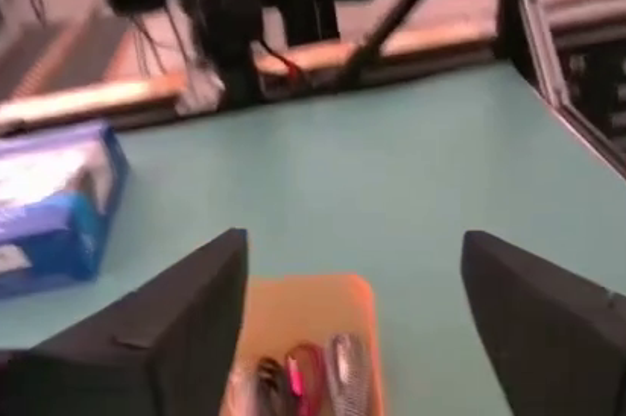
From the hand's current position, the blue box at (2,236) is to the left.
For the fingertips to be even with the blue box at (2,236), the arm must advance 27.6 cm.
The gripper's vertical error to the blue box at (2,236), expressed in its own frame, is 14.7 cm down.
